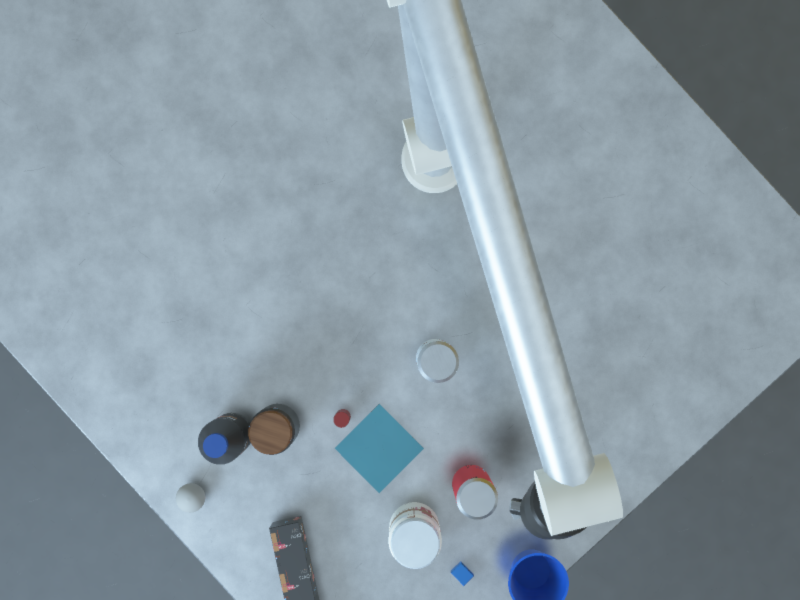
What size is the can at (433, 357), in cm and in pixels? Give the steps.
Physical size: about 5.6 cm
Opposite edges: (421, 345), (452, 376)
Size in pixels = sqrt((452 - 421)^2 + (376 - 345)^2) = 44 px
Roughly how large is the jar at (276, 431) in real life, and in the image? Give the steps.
Physical size: about 5.8 cm
Opposite edges: (258, 413), (289, 444)
Size in pixels = sqrt((289 - 258)^2 + (444 - 413)^2) = 44 px
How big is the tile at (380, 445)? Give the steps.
Physical size: about 8.7 cm
Opposite edges: (356, 470), (401, 426)
Size in pixels = sqrt((401 - 356)^2 + (470 - 426)^2) = 63 px
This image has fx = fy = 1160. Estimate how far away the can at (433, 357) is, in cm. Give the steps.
Depth = focal length * physical size / size in pixels = 1160 * 5.6 / 44 = 147.6 cm
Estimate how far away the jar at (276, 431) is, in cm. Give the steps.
Depth = focal length * physical size / size in pixels = 1160 * 5.8 / 44 = 152.9 cm
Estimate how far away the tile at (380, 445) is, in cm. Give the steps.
Depth = focal length * physical size / size in pixels = 1160 * 8.7 / 63 = 160.2 cm
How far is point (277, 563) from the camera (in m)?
1.55
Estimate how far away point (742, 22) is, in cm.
226.0
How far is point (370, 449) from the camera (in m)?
1.60
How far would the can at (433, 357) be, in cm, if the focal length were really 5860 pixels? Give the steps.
Depth = focal length * physical size / size in pixels = 5860 * 5.6 / 44 = 745.8 cm
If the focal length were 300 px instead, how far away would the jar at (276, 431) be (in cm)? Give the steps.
Depth = focal length * physical size / size in pixels = 300 * 5.8 / 44 = 39.5 cm
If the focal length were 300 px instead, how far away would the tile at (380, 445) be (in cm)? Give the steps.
Depth = focal length * physical size / size in pixels = 300 * 8.7 / 63 = 41.4 cm
